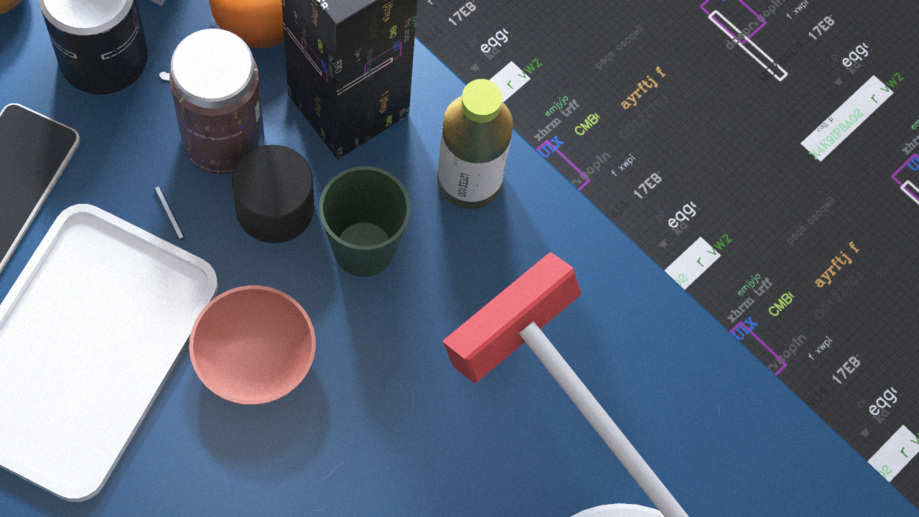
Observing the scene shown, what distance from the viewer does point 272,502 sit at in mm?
1356

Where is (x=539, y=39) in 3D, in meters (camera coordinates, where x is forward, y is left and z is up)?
(2.525, -0.114, 0.311)

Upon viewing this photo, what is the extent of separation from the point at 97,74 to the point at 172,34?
91 mm

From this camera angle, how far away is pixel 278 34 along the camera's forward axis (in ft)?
4.78

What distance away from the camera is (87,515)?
1.34 meters

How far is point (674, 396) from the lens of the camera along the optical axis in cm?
140.7

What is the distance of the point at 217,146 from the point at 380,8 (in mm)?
201

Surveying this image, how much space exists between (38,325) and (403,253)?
0.29 meters

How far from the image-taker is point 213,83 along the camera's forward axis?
1.34 metres

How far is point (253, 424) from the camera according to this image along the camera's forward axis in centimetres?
137.8

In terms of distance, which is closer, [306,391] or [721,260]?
[306,391]

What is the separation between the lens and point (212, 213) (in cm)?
144.2

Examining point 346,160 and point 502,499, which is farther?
point 346,160

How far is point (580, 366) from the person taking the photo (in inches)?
55.57

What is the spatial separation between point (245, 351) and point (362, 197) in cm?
15.2

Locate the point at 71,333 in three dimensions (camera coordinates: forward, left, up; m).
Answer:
(1.394, 0.304, -0.059)

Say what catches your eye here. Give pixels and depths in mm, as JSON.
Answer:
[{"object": "jar", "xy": [216, 99], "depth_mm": 1334}, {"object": "can", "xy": [97, 42], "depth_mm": 1390}]

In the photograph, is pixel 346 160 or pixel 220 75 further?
pixel 346 160
